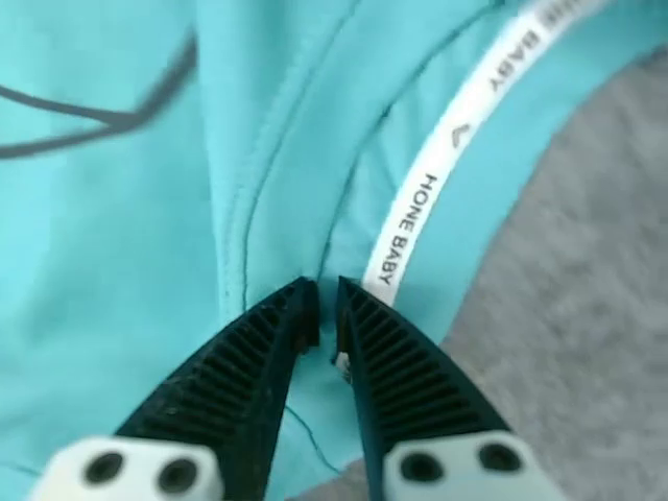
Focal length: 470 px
Camera-to-teal shirt at <104, 260> range (cm)?
Answer:
Approximately 13.5 centimetres.
Let me know the depth of the white neck tape at <429, 198>. I need it in cm.
Answer:
Approximately 11.7 centimetres.
Could you estimate how far point <549, 258> is from the camera (cm)?
Answer:
Approximately 12.2 centimetres.
Depth reading at point <581, 407> (cm)?
Answer:
Approximately 14.3 centimetres.
i need the depth for point <65, 475>
I need it in cm.
Answer:
Approximately 7.2 centimetres.
What distance is point <499, 28> from the camera at (cm)?
Answer:
Approximately 10.2 centimetres.
Give an estimate of the distance between point <387, 268> and the teal shirt at <104, 260>. I need it in cm.
Answer:
Approximately 8.0 centimetres.
